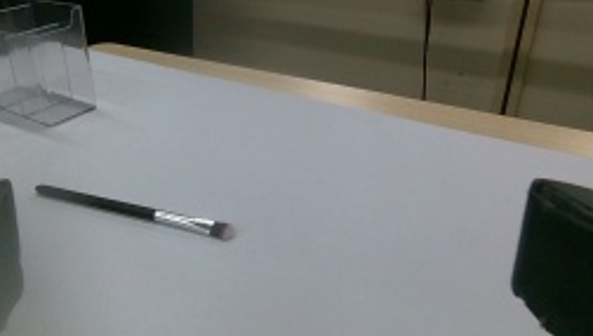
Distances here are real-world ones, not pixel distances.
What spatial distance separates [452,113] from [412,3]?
1082 millimetres

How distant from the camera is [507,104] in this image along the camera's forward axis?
154.5cm

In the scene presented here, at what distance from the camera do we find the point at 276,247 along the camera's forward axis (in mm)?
304

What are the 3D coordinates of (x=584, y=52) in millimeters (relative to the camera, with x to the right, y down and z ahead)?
(722, -294, 1418)

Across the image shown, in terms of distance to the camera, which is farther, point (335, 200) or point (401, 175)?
point (401, 175)

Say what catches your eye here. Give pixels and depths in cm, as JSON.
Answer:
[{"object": "brush", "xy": [137, 207], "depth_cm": 32.7}, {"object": "box", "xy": [27, 59], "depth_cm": 41.7}]

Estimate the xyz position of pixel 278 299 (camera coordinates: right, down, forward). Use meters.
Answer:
(-0.010, 0.068, 0.266)

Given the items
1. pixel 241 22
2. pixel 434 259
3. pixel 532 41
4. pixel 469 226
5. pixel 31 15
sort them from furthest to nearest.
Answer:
1. pixel 241 22
2. pixel 532 41
3. pixel 31 15
4. pixel 469 226
5. pixel 434 259

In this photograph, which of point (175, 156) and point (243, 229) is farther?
point (175, 156)

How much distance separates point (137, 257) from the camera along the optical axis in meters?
0.291

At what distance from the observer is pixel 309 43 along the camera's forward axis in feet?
5.598

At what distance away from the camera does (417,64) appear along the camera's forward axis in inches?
62.32

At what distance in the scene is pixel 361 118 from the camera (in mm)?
473

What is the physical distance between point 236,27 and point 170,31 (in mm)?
455

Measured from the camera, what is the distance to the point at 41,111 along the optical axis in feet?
1.443

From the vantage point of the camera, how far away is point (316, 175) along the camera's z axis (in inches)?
15.00

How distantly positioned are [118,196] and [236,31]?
1555mm

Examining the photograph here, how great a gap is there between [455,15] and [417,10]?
0.331ft
